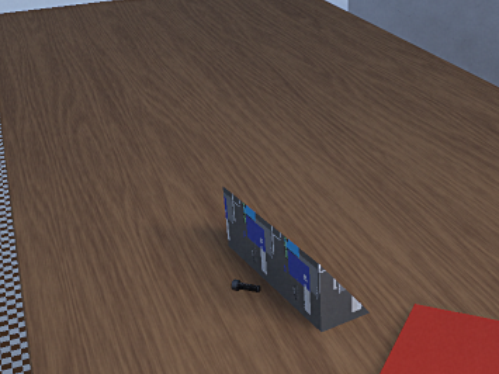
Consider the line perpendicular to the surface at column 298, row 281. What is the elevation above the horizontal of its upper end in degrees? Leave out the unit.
0
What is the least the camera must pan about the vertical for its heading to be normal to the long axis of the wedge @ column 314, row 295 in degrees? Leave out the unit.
62
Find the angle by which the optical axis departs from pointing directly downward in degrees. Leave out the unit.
64
